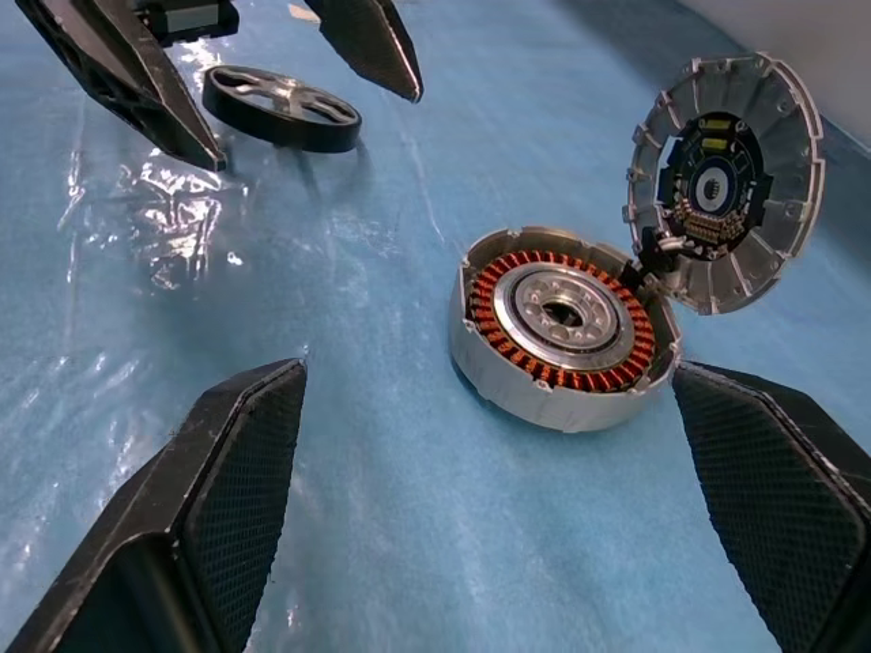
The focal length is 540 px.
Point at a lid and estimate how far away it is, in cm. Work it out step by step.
Position in the image: (727, 170)
Opposite edges: (710, 313), (739, 56)
Size in the image = √((739 - 710)² + (313 - 56)²) = 259 px
Real size ≈ 8.7 cm
Depth = focal length × real size / size in the image = 540 × 8.7 / 259 = 18.1 cm
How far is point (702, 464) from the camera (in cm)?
9.3
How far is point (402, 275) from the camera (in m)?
0.250
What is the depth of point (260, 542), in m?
0.078
